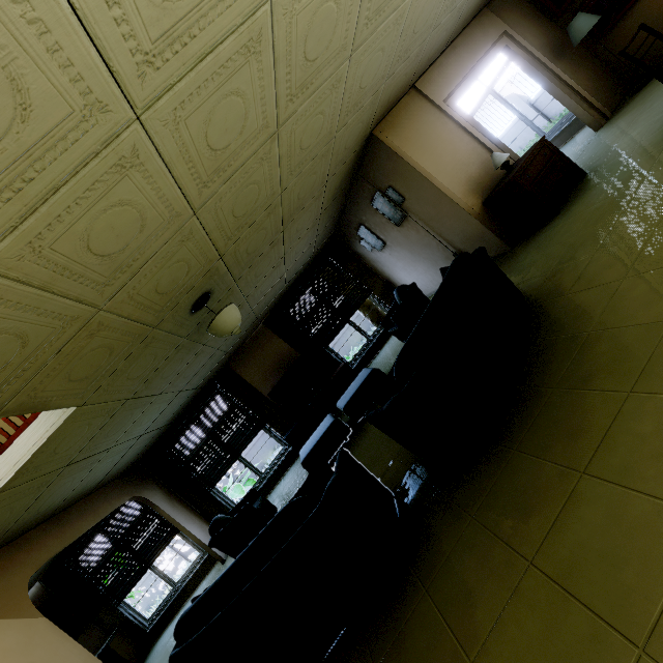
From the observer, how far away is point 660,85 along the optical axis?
4555 mm

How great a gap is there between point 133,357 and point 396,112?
5.03m

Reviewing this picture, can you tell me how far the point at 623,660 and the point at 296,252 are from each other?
240 inches

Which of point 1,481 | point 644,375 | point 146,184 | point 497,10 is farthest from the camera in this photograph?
point 497,10

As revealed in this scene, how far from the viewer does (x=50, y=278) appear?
1.85 m

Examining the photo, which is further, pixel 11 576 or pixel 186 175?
pixel 11 576

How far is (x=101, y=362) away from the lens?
2.96 metres

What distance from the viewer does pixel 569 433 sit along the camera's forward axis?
1867 millimetres

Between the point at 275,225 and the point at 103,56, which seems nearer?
the point at 103,56

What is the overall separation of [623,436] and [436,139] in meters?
4.96

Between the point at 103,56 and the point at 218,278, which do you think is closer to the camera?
the point at 103,56

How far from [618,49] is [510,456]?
7.30 meters

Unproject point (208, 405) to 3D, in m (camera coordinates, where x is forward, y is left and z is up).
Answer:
(7.94, 2.94, -1.77)

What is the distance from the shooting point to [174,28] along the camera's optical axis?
1.48 m

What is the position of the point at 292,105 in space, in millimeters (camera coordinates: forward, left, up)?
(2715, 318, 1854)

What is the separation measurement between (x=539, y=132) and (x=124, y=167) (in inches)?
340

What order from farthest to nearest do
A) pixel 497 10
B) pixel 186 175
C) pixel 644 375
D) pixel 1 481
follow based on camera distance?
pixel 497 10 > pixel 1 481 > pixel 186 175 > pixel 644 375

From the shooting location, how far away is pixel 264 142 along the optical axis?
2.75m

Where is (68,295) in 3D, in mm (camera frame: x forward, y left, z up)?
(2068, 1639, 223)

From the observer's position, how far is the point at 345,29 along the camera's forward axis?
103 inches

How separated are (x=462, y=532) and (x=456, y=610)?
0.41 m

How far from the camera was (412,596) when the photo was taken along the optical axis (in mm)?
2010

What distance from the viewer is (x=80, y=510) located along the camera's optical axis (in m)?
5.36
